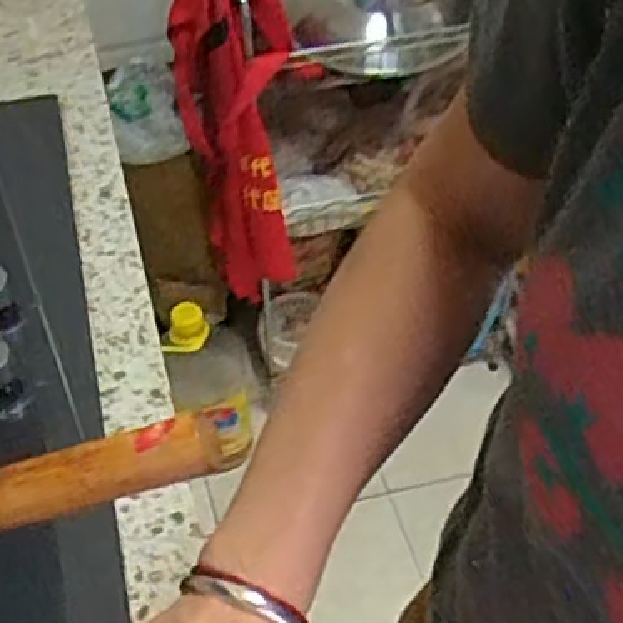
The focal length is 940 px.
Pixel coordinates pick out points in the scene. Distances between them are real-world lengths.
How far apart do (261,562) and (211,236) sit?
105.4 centimetres

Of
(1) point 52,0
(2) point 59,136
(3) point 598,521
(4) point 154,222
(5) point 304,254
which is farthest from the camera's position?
(5) point 304,254

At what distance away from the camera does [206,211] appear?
139.2cm

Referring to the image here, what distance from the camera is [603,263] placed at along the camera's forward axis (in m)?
0.292

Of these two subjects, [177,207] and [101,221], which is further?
[177,207]

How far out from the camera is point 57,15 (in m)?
1.166

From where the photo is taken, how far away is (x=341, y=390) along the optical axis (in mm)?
421

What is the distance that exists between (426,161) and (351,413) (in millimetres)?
121

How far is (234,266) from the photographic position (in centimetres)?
146.0

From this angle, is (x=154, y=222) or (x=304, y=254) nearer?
(x=154, y=222)

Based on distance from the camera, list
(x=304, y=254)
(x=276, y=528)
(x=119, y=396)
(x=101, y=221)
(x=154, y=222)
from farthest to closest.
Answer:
(x=304, y=254)
(x=154, y=222)
(x=101, y=221)
(x=119, y=396)
(x=276, y=528)

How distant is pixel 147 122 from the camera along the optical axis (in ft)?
4.388

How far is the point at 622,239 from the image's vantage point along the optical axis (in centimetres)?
28.6

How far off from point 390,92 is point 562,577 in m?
1.290

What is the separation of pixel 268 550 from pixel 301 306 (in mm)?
1352

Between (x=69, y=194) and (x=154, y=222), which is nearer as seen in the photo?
(x=69, y=194)

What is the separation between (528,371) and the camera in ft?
1.061

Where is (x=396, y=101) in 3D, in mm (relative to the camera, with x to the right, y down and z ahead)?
(134, -334, 1541)

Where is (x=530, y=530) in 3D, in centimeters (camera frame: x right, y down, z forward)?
(8.2, 8.2, 35.3)

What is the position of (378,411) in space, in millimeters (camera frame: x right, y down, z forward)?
(30, 46, 429)

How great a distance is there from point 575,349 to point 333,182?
1.179 m

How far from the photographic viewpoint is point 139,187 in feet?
4.263

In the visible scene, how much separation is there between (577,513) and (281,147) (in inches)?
49.12
